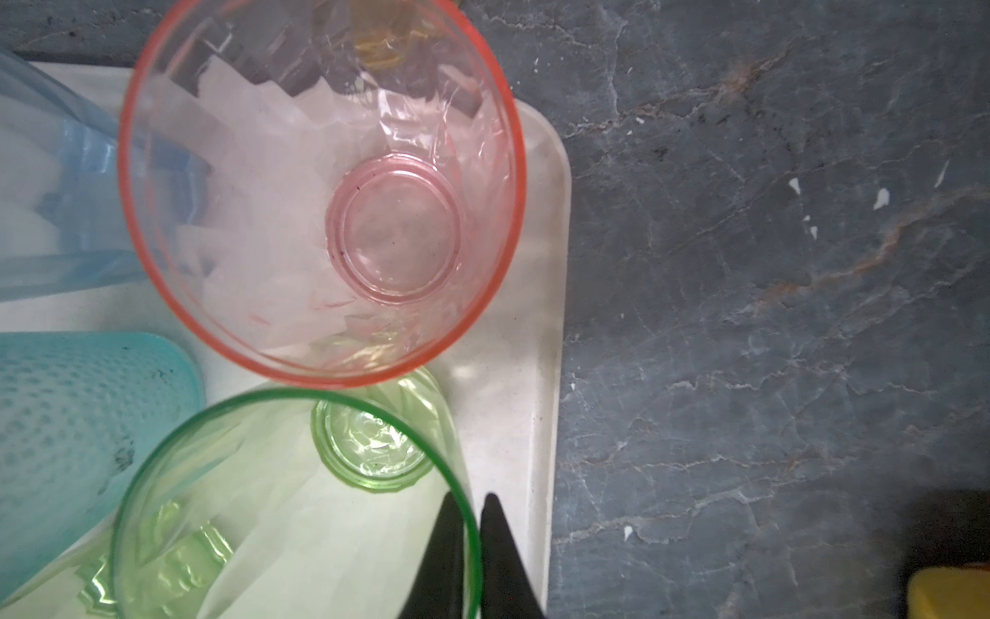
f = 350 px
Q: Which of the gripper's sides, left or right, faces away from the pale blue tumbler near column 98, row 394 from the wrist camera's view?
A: right
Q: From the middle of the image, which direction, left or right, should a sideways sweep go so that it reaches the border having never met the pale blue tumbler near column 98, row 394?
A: right
